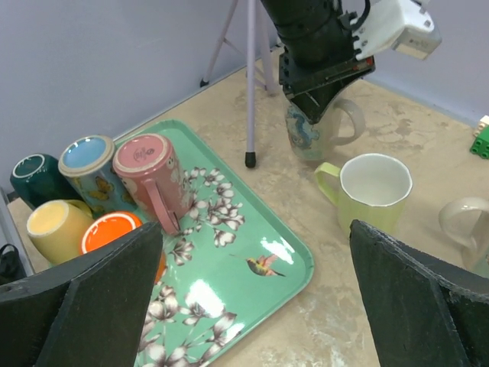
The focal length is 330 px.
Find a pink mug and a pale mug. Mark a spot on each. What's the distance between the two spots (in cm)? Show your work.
Pink mug: at (148, 168), depth ~ 43.8 cm
Pale mug: at (314, 139), depth ~ 47.1 cm
Gap across the image ~ 22.8 cm
Depth gap = 47.1 - 43.8 = 3.3 cm
Straight-line distance = sqrt(gap across the image**2 + depth gap**2) = sqrt(22.8**2 + 3.3**2) = 23.0 cm
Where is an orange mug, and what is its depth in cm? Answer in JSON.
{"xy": [116, 223], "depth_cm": 42.7}
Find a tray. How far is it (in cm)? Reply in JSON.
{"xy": [218, 294], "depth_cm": 43.8}
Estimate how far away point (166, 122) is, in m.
0.672
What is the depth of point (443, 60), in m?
0.587
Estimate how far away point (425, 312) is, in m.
0.083
